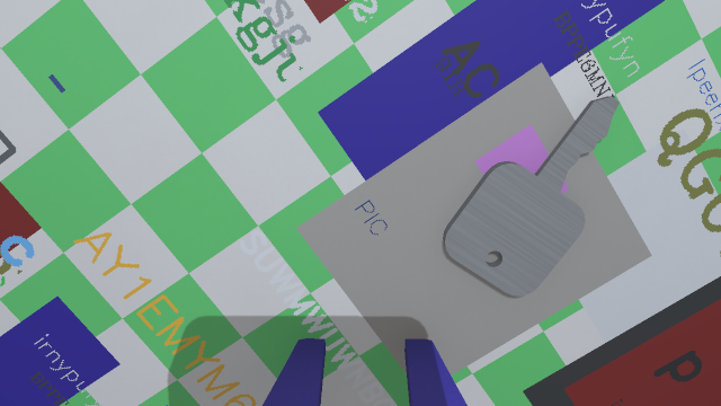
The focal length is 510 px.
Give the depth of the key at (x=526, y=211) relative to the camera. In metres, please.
Its depth is about 0.117 m.
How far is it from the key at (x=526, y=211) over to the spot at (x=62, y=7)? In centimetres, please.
My estimate is 11.0 cm.
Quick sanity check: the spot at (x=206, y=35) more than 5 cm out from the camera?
yes
